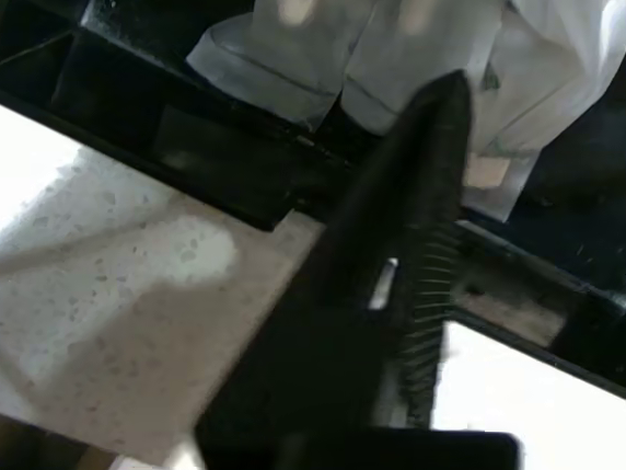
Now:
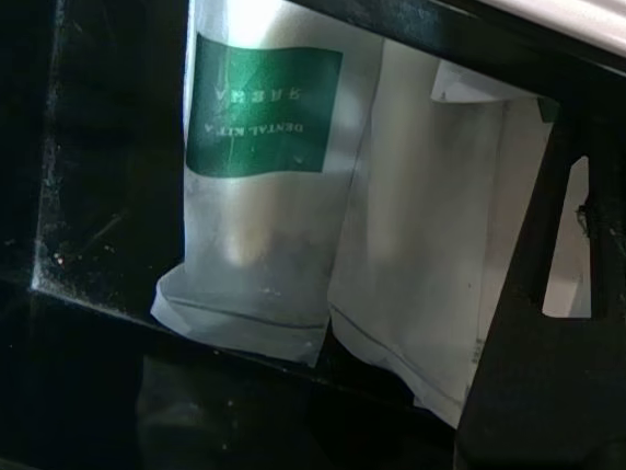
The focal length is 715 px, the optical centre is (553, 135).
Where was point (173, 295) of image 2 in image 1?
[225, 41]
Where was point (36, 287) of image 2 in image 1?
[85, 24]
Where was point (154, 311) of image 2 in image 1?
[191, 60]
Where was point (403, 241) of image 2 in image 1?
[425, 21]
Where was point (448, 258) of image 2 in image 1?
[458, 40]
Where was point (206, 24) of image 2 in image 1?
out of view
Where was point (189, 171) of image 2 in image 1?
out of view
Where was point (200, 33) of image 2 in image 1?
out of view
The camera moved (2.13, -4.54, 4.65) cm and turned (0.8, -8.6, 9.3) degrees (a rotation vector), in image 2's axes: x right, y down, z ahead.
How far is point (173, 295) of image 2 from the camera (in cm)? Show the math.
Same point in image 1: (225, 41)
Lens distortion: small
Corrected for the turn = (225, 41) rotated by (-0.8, 8.6, -9.3) degrees = (338, 99)
Parallax in y = 99 - 295 = -196 px
Pixels from centre = 99 - 135 = -36 px
Depth = (focal length * move down - pixels from centre * move ahead) / parallax = (715 * (-4.54) - (-36) * 4.65) / (-196) = (-3246.1 - (-167.4)) / (-196) = -3078.7 / (-196) = 15.7 cm
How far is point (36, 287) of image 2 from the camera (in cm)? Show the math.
Same point in image 1: (85, 24)
Lens distortion: small
Corrected for the turn = (85, 24) rotated by (-0.8, 8.6, -9.3) degrees = (216, 105)
Parallax in y = 105 - 287 = -182 px
Pixels from centre = 105 - 135 = -30 px
Depth = (focal length * move down - pixels from centre * move ahead) / parallax = (715 * (-4.54) - (-30) * 4.65) / (-182) = (-3246.1 - (-139.5)) / (-182) = -3106.6 / (-182) = 17.1 cm
